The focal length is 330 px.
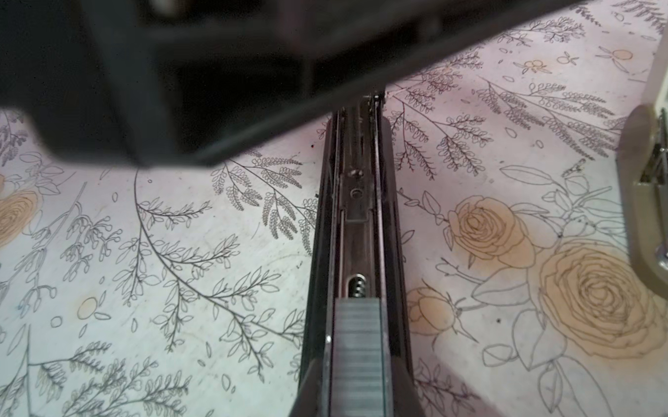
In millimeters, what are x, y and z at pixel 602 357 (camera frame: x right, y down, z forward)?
(82, 42, 98)

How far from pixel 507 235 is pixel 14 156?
30.4 cm

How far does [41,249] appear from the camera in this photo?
0.600ft

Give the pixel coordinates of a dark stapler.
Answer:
[354,188]

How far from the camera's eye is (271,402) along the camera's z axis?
11.7 centimetres

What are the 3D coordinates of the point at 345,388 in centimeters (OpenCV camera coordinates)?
(0.3, 3.7, 7.5)

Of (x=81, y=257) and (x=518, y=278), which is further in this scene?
(x=81, y=257)

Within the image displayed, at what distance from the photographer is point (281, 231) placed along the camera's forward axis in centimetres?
15.2

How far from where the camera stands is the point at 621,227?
0.115 meters

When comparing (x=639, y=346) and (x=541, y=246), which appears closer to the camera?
(x=639, y=346)

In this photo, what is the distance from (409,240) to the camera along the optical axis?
0.134 meters

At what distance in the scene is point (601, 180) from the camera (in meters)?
0.126

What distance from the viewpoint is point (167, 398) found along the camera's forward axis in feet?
0.416

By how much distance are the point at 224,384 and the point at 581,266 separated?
13.2 cm

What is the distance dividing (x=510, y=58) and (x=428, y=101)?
53 millimetres

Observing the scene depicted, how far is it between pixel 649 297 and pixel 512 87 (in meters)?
0.106

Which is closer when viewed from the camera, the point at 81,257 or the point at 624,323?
the point at 624,323

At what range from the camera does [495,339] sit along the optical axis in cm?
10.8
